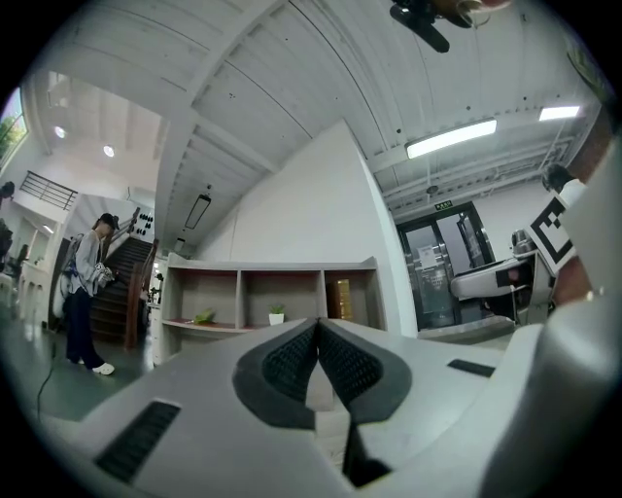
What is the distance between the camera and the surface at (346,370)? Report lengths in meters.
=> about 0.072 m
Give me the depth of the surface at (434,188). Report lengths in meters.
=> about 1.735 m
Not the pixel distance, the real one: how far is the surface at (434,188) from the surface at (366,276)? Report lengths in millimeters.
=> about 2151 mm
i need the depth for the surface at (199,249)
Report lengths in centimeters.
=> about 335.4 cm
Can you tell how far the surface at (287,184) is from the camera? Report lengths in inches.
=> about 57.9 in
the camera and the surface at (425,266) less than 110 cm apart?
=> no
